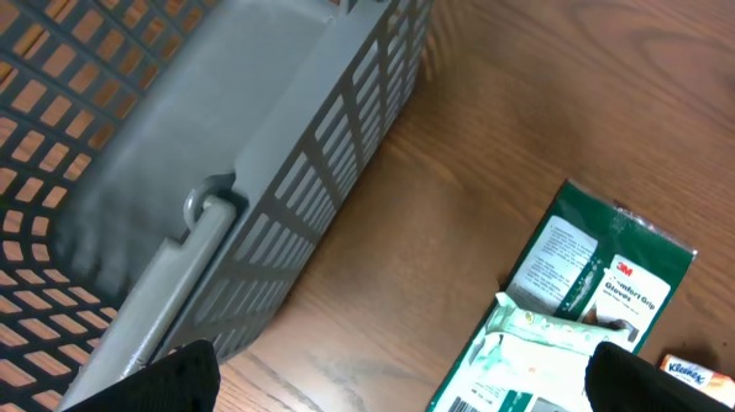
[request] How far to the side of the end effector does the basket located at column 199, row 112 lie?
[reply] Left: 20.2 cm
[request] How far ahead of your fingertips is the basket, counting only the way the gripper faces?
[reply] 34.0 cm
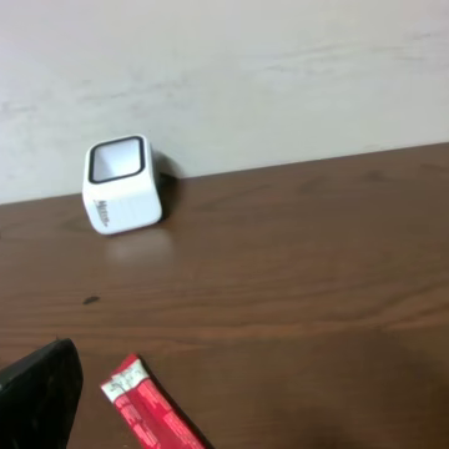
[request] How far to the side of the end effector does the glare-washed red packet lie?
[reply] Left: 7.8 cm
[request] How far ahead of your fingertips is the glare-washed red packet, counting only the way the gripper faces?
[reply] 11.1 cm
